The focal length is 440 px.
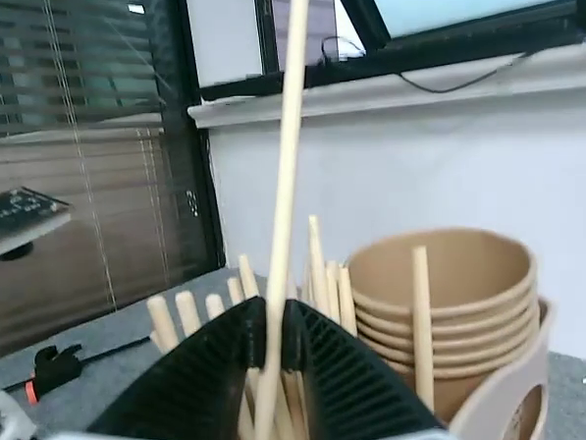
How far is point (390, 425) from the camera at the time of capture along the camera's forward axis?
0.265 ft

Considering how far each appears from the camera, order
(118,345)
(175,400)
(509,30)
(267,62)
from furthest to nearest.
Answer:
(267,62) > (118,345) > (509,30) > (175,400)

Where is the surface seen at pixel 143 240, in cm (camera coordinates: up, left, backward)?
(-3.1, 23.1, -69.4)

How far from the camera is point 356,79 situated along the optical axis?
1.512ft

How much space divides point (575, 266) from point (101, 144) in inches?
23.61

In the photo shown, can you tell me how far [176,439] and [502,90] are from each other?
1.240 ft

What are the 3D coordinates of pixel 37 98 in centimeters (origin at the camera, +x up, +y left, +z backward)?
(15.7, 33.0, -58.5)

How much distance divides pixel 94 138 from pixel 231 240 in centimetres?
25.4

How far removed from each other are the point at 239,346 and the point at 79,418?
36.4cm

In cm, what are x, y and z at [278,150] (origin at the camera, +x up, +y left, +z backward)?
(9.5, 2.0, -60.9)

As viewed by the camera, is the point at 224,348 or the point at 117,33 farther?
the point at 117,33

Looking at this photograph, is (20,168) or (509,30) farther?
(20,168)

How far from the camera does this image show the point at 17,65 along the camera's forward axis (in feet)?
1.86

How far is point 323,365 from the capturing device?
0.10 m

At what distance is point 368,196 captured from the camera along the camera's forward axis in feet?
1.70

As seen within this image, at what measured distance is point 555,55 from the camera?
328 mm

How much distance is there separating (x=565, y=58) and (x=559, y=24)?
0.03 metres

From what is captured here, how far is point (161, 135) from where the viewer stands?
70.0 centimetres

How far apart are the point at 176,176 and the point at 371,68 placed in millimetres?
389

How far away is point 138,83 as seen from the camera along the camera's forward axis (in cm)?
67.1

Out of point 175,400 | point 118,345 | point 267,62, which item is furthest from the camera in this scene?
point 267,62

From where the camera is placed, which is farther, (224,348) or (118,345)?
(118,345)

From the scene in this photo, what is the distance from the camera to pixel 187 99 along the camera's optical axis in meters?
0.72
